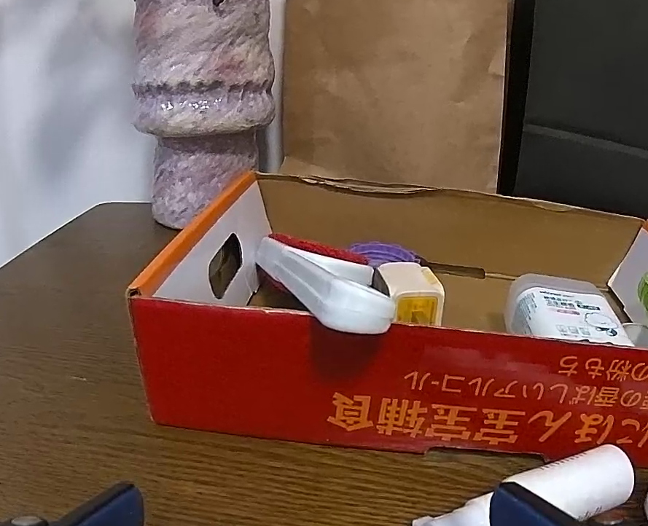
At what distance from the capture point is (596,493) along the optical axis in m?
0.18

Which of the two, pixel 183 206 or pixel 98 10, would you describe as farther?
pixel 98 10

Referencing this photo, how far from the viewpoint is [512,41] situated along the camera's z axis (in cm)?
45.4

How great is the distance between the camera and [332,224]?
42.8 centimetres

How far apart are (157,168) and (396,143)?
0.22 metres

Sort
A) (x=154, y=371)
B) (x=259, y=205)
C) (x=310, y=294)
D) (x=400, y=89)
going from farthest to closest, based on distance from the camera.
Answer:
(x=400, y=89) > (x=259, y=205) > (x=154, y=371) > (x=310, y=294)

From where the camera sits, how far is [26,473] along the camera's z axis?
20.5 cm

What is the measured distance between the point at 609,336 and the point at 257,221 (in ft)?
0.84

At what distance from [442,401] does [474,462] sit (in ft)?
0.13

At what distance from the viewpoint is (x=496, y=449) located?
0.736ft

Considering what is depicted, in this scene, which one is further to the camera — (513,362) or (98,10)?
(98,10)

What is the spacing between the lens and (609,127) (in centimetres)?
39.9

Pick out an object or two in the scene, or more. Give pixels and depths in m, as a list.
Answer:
- box [393,392]: 0.216 m
- bottle [576,490]: 0.178 m

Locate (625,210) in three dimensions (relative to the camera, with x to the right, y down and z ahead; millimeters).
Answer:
(258, -54, 417)

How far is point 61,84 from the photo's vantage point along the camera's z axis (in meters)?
0.57

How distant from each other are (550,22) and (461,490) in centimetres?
36.0

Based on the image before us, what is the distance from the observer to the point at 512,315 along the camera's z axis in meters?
0.32

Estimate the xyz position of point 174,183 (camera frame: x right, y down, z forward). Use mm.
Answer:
(-135, -75, 481)
